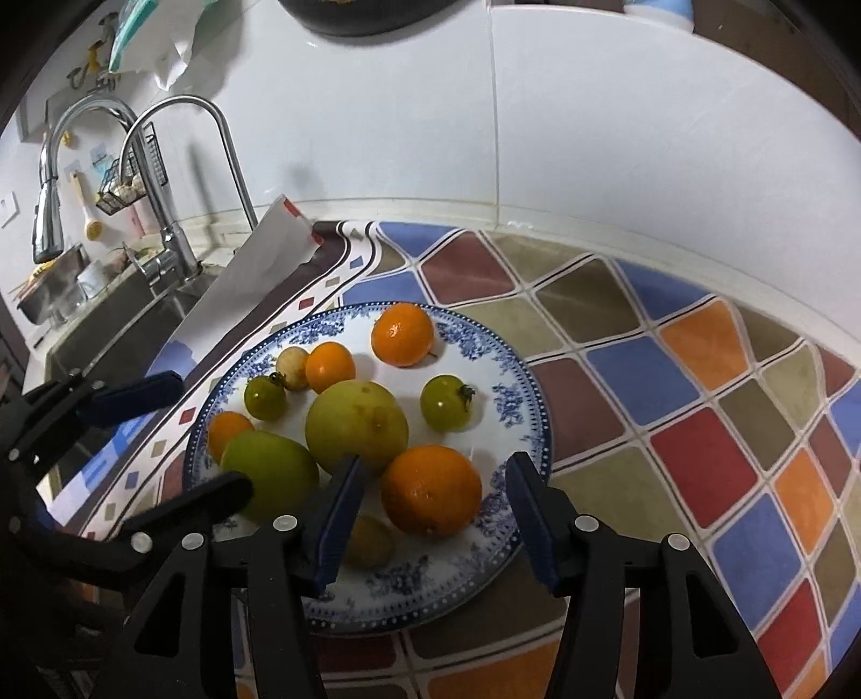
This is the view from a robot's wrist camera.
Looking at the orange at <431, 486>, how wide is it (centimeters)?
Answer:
4.0 cm
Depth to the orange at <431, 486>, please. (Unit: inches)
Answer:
4.7 in
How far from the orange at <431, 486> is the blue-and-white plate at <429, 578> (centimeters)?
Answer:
4.2 cm
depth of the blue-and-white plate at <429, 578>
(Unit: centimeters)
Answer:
11.8 cm
